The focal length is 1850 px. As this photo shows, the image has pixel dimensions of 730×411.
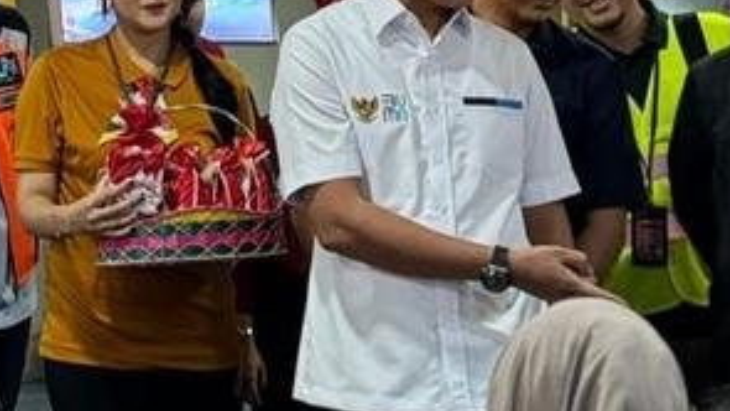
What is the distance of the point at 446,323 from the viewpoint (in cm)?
269

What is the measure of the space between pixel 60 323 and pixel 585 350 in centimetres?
163

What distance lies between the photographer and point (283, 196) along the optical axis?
9.31 feet

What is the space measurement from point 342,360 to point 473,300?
21 centimetres

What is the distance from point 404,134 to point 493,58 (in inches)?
7.7

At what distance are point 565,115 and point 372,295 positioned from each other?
549 millimetres

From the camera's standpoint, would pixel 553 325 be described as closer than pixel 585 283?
Yes

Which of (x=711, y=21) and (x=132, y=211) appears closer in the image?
(x=132, y=211)

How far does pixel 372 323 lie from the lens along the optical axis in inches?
106

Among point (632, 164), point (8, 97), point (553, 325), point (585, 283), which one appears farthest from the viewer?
point (8, 97)

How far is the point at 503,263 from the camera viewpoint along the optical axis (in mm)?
2602

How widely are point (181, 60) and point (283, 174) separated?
62 cm

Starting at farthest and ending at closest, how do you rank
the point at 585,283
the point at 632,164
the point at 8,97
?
the point at 8,97 > the point at 632,164 > the point at 585,283

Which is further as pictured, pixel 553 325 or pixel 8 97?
pixel 8 97

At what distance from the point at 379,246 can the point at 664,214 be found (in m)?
0.82

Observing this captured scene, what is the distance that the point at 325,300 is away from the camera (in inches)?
109

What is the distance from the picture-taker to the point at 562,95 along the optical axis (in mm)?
3067

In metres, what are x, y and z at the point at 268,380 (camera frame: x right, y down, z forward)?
(-0.20, 0.36, 3.78)

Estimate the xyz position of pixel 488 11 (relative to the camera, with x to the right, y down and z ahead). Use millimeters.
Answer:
(200, -316, 3038)

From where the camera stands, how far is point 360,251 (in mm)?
2646

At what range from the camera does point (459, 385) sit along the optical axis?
2679 millimetres

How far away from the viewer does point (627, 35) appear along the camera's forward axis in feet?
11.3

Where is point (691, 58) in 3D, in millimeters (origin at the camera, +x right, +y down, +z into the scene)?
(596, -269, 3436)
